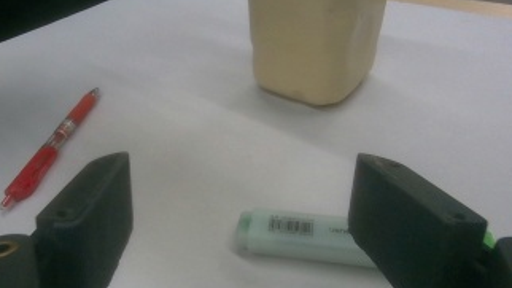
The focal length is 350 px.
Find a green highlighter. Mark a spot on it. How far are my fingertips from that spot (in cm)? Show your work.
Where the fingertips would meet: pixel (236, 171), depth: about 11.2 cm
Green highlighter: pixel (302, 237), depth: about 17.5 cm
Forward = object depth - fingertip depth = 17.5 - 11.2 = 6.3 cm
Right of the fingertips: about 3.9 cm
Down from the fingertips: about 3.7 cm
Straight-line distance = sqrt(forward^2 + right^2 + down^2) = sqrt(6.3^2 + 3.9^2 + 3.7^2) = 8.3 cm
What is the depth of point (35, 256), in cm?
6.3
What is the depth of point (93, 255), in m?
0.070
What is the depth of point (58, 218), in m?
0.067
